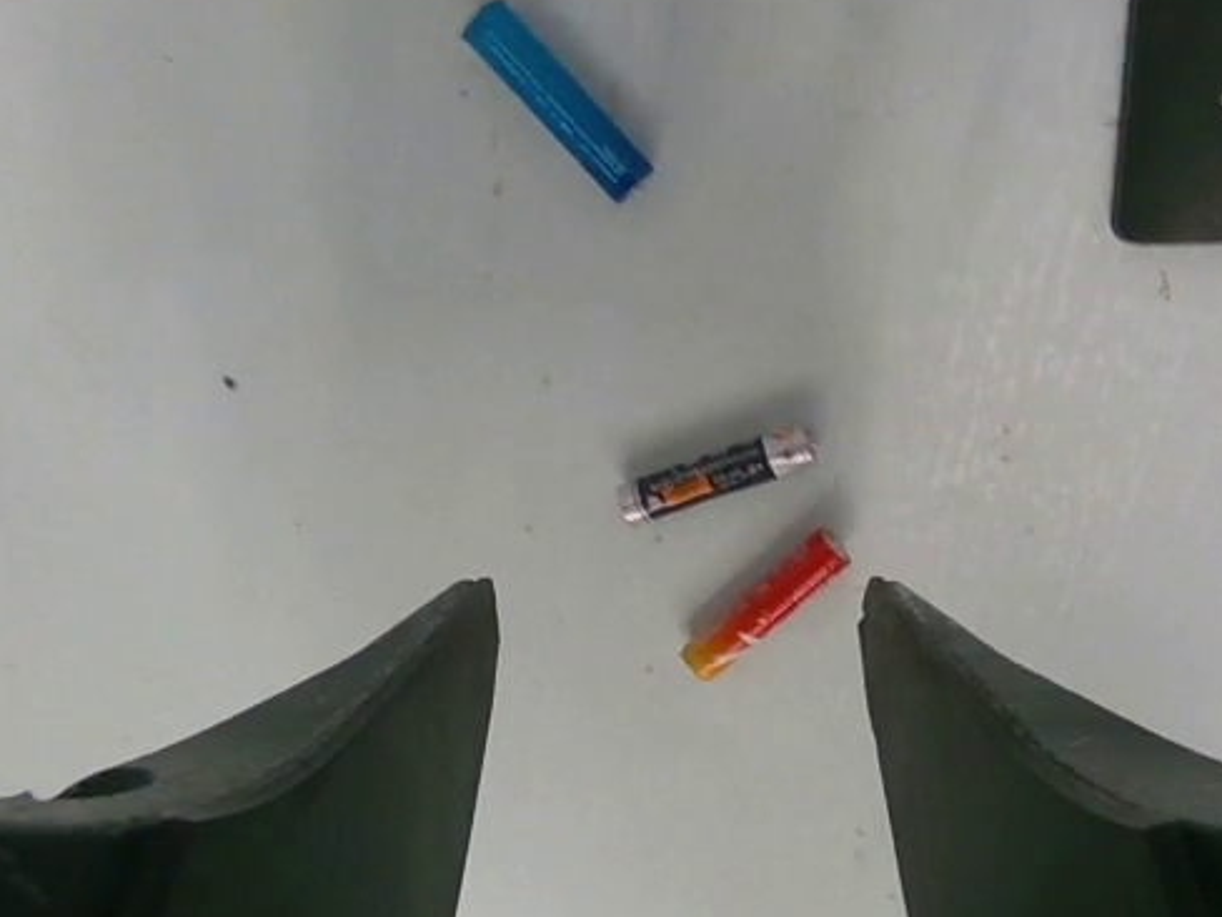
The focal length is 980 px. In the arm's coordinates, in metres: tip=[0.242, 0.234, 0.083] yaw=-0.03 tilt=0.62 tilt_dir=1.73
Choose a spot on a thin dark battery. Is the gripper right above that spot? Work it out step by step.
Thin dark battery: pixel (782, 452)
Going straight down, the gripper lands at: (718, 491)
Offset right in the picture ≈ 0.014 m
Offset up in the picture ≈ 0.008 m
Picture right, in the arm's axes = (cos(yaw), sin(yaw)) = (cos(-0.03), sin(-0.03)) = (1.000, -0.030)
Picture up, in the arm's axes = (-sin(yaw), cos(yaw)) = (0.030, 1.000)
Move = offset right × picture right + offset up × picture up = 0.014 × (1.000, -0.030) + 0.008 × (0.030, 1.000) = (0.014, 0.008) m
New position = tip + move = (0.242, 0.234) + (0.014, 0.008) = (0.256, 0.242) m
Length of the move = √(0.014² + 0.008²) = 0.016 m
Lined up (within 0.02 m)? 0.016 < 0.02, so yes
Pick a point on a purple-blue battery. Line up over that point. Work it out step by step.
Purple-blue battery: pixel (499, 33)
Going straight down, the gripper lands at: (718, 491)
Offset right in the picture ≈ -0.039 m
Offset up in the picture ≈ 0.089 m
Picture right, in the arm's axes = (cos(yaw), sin(yaw)) = (cos(-0.03), sin(-0.03)) = (1.000, -0.030)
Picture up, in the arm's axes = (-sin(yaw), cos(yaw)) = (0.030, 1.000)
Move = offset right × picture right + offset up × picture up = -0.039 × (1.000, -0.030) + 0.089 × (0.030, 1.000) = (-0.036, 0.090) m
New position = tip + move = (0.242, 0.234) + (-0.036, 0.090) = (0.206, 0.324) m
Length of the move = √((-0.036)² + 0.090²) = 0.097 m
Already lined up (within 0.02 m)? 0.097 ≥ 0.02, so no
